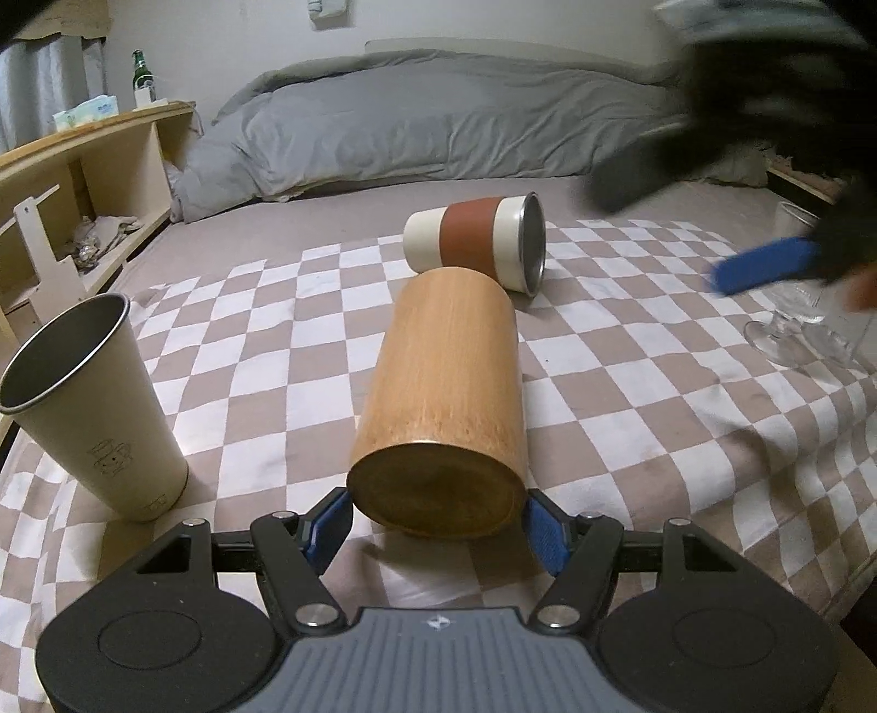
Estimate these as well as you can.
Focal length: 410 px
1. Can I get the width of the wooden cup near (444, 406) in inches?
The wooden cup near (444, 406) is approximately 2.4 in in width.
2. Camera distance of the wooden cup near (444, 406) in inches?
Seen from the camera, the wooden cup near (444, 406) lies at a depth of 5.3 in.
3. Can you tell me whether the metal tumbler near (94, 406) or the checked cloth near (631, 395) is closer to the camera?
Of the metal tumbler near (94, 406) and the checked cloth near (631, 395), the one in front from the camera's view is the metal tumbler.
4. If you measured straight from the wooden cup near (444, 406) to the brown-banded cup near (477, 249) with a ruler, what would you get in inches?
Between the wooden cup near (444, 406) and the brown-banded cup near (477, 249), the distance is 7.4 in.
